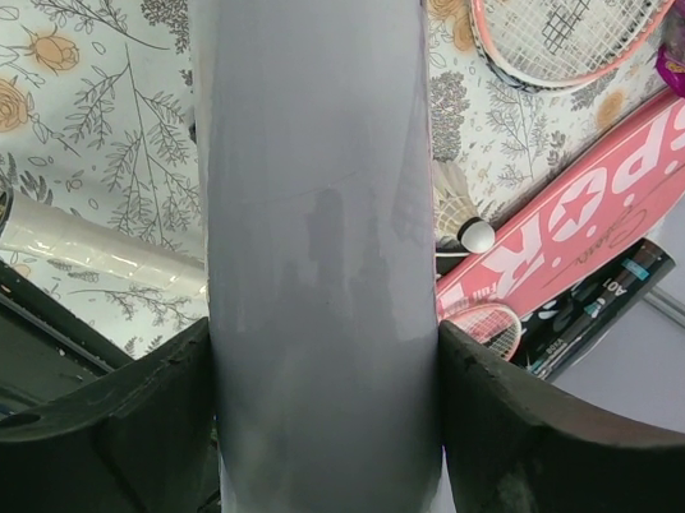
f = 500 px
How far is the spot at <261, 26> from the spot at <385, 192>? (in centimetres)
4.3
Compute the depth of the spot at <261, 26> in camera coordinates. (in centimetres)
10.4
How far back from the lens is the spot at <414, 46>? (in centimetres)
11.4
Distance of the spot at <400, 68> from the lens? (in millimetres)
110
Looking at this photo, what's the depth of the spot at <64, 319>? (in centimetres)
33.3
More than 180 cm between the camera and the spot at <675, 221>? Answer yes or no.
no
